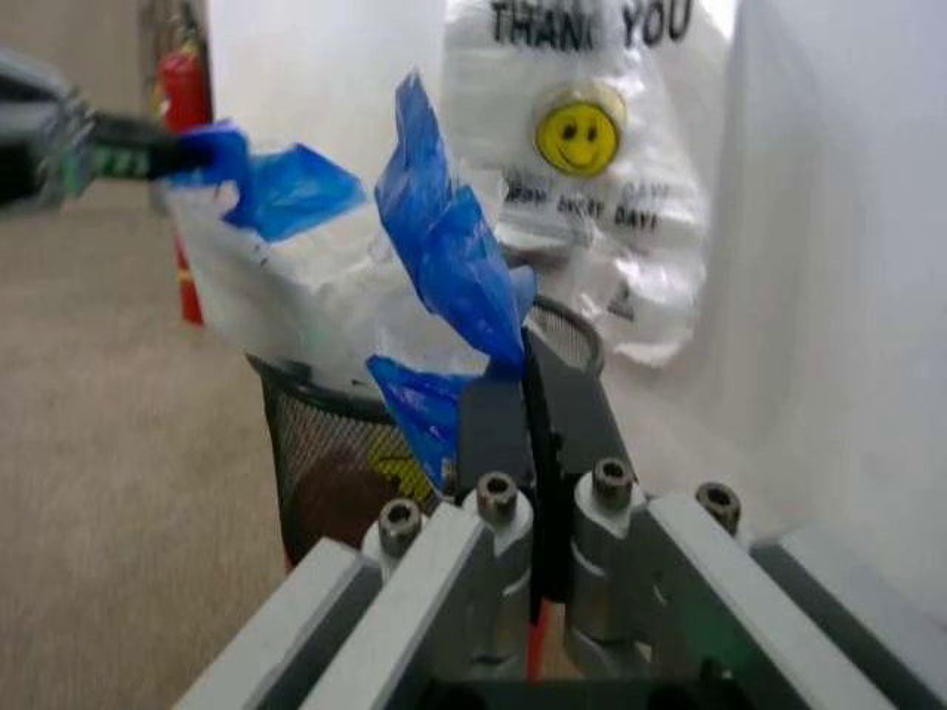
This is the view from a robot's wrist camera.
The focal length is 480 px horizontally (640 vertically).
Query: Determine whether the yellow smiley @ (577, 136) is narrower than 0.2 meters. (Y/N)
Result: Y.
